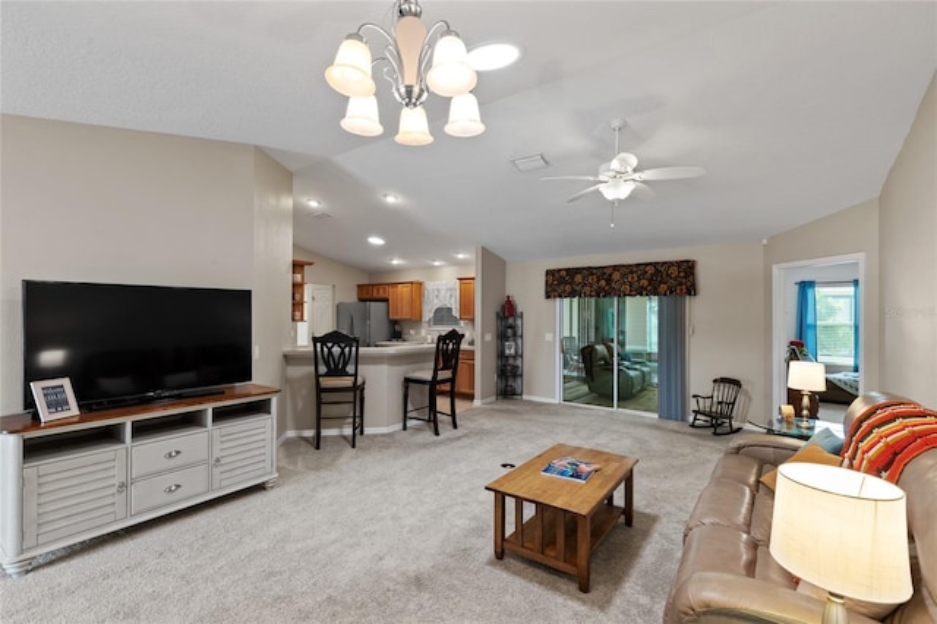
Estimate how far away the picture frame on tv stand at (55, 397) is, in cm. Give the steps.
Edges: (50, 379), (60, 420)
Actual size ≈ 24.6 cm
Apparent size = √((60 - 50)² + (420 - 379)²) = 42 px
Focal length ≈ 420 px
Depth = focal length · actual size / apparent size = 420 · 24.6 / 42 = 246.0 cm
